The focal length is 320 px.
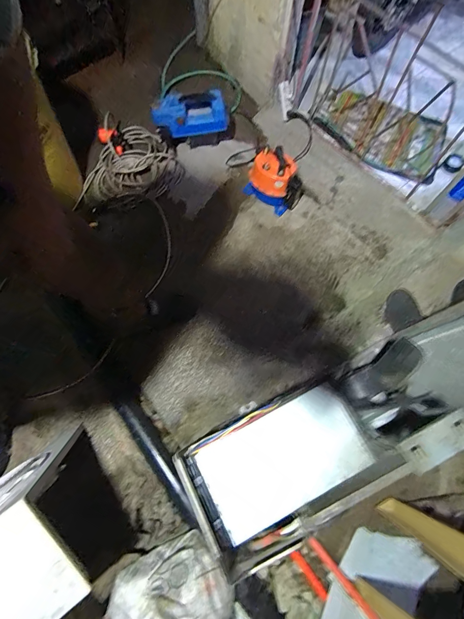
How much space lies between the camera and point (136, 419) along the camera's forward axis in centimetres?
112.8

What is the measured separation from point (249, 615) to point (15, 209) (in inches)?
58.51

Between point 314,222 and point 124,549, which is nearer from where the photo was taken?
point 124,549

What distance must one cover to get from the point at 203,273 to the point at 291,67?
950 millimetres

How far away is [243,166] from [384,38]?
90.8 centimetres

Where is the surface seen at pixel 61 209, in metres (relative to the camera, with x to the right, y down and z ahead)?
(-0.649, -0.378, 1.211)

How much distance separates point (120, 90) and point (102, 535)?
1953 mm

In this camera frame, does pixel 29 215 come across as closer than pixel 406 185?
Yes

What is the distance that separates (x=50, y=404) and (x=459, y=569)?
1.229m

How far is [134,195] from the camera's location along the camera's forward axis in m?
1.381

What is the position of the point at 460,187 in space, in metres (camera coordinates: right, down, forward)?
(0.814, -0.436, 1.137)

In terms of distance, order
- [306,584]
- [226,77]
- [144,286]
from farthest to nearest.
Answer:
[226,77] > [144,286] > [306,584]

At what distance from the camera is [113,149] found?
1414mm

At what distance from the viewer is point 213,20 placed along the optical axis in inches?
59.23

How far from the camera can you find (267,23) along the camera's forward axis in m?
1.275

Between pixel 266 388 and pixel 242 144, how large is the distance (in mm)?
1081

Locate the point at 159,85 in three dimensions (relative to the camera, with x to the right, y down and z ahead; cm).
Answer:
(-37.3, -115.2, 163.9)

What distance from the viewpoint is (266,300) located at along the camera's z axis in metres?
1.276

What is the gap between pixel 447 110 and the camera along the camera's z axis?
139.4 cm

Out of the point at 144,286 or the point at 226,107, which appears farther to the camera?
the point at 226,107

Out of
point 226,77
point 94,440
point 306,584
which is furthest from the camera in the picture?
point 226,77

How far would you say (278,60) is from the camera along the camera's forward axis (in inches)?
53.06

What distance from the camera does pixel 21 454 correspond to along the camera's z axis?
3.479 ft
